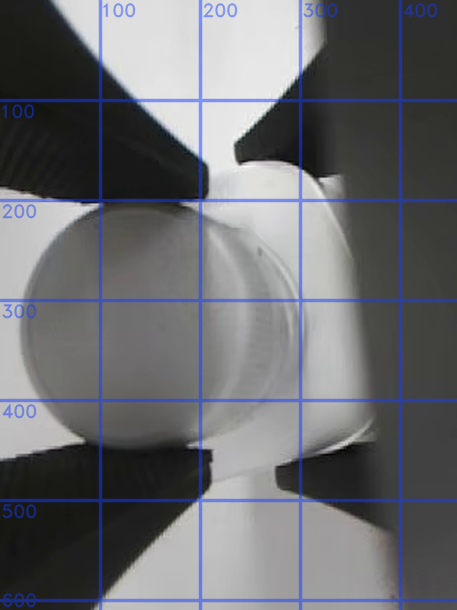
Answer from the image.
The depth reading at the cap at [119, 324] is 117 mm.
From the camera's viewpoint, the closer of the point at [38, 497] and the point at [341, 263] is the point at [38, 497].
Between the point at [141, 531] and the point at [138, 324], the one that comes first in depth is the point at [141, 531].
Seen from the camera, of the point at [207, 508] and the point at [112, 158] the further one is the point at [207, 508].
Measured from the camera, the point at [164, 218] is 117 mm away.
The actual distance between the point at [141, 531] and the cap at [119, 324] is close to 34 mm.
